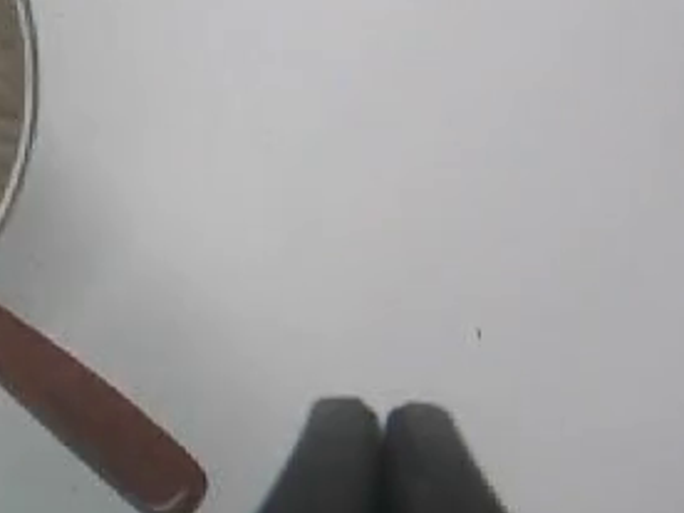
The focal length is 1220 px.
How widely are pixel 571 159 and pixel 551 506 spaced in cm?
13.3

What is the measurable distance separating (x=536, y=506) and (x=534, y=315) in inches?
2.81

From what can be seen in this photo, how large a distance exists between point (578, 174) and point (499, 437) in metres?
0.107

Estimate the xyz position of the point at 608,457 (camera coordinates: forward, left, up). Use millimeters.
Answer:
(488, -106, -80)

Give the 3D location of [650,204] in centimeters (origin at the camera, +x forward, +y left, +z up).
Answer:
(50.3, -12.8, 2.2)

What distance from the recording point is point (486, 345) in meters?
0.446

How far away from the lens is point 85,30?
35.1cm

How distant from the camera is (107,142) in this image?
1.166 feet

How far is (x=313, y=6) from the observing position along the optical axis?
39.7cm

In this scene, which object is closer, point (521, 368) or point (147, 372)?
point (147, 372)

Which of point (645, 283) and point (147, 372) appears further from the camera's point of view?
point (645, 283)

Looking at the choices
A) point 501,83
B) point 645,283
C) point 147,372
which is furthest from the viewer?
point 645,283

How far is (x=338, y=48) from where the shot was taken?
40.3cm

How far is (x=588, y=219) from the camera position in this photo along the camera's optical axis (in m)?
0.479

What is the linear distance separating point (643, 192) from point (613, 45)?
0.202 feet

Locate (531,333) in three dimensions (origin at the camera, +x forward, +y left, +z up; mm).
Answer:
(461, -72, -29)

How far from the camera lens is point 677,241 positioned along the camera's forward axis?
515mm

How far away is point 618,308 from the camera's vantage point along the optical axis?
0.490 m

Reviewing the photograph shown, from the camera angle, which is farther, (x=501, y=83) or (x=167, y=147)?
(x=501, y=83)

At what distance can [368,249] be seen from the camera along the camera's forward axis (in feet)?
1.350

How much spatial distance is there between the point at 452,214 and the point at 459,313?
36 mm

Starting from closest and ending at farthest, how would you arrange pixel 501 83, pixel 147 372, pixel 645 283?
pixel 147 372 → pixel 501 83 → pixel 645 283

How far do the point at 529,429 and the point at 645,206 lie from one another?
0.110m
